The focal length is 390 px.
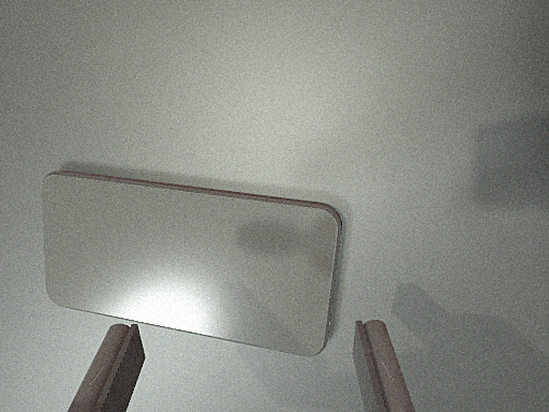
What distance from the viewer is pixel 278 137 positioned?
17.1 centimetres

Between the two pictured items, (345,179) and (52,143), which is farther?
(52,143)

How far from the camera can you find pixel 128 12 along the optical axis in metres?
0.175

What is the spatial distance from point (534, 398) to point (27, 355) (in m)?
0.262

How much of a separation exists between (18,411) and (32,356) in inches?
1.64

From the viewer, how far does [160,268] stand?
18.7 cm

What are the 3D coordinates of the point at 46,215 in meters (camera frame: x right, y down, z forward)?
(-0.114, 0.005, 0.195)

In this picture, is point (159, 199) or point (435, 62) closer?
point (435, 62)

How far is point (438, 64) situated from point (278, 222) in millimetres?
89

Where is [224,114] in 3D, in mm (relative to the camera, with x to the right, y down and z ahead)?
(-22, -41, 174)

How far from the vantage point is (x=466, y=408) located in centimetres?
17.6

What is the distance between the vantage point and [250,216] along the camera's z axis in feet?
0.564

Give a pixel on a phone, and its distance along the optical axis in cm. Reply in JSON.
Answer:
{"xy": [192, 259], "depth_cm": 18.2}

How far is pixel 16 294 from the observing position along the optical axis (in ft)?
0.722

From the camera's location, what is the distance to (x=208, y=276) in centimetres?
18.2

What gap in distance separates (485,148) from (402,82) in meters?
0.042

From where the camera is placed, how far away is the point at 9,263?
0.712 ft

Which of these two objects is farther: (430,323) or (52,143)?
(52,143)
